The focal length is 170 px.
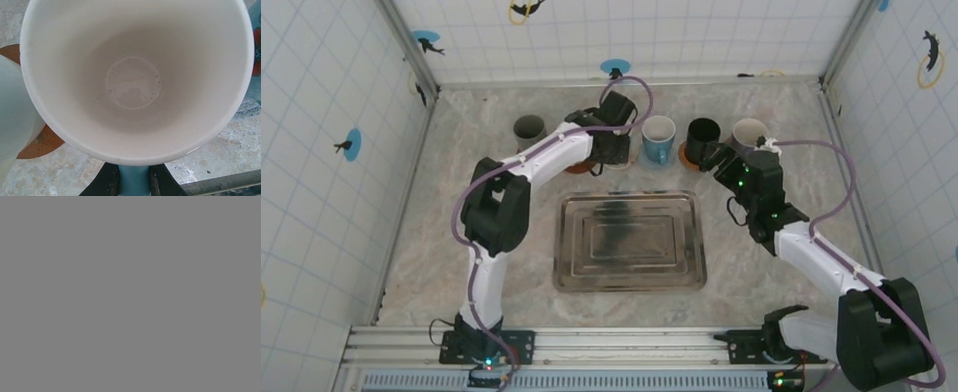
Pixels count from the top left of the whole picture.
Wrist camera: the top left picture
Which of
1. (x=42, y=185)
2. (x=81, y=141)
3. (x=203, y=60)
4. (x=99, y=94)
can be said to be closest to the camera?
(x=81, y=141)

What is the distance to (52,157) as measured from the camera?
16.6 cm

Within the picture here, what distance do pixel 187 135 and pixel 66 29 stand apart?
0.236ft

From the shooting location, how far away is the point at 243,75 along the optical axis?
5.9 cm

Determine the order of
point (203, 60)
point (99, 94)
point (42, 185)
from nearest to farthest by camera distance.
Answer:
point (203, 60) < point (99, 94) < point (42, 185)

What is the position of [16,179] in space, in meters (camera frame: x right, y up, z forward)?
(-0.115, -0.082, 0.165)

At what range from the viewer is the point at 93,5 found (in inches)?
3.19

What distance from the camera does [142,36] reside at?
116 millimetres

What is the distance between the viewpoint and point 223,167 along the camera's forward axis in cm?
16.8

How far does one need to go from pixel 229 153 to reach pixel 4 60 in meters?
0.206

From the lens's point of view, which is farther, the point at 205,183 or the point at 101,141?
the point at 205,183

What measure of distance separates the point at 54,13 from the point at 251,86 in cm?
12.1

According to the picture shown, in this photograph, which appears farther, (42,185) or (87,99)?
(42,185)

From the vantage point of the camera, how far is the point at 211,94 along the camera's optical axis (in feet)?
0.238

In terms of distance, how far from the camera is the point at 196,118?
7.2 cm

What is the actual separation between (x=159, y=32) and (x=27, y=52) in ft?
0.248

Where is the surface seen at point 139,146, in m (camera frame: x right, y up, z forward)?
(0.003, -0.019, 0.065)

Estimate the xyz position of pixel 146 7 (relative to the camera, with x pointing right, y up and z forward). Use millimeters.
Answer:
(9, 49, 90)

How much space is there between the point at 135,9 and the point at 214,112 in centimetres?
6.8

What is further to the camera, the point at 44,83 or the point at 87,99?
the point at 87,99

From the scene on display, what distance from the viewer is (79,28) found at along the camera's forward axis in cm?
8.5

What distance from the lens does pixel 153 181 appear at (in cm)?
7.5
